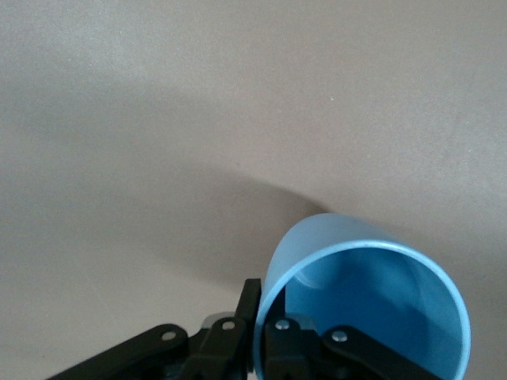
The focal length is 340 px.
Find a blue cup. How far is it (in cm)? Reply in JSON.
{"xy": [346, 273], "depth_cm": 22.6}
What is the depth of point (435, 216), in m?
0.219
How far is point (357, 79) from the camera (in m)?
0.208
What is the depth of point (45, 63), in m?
0.213
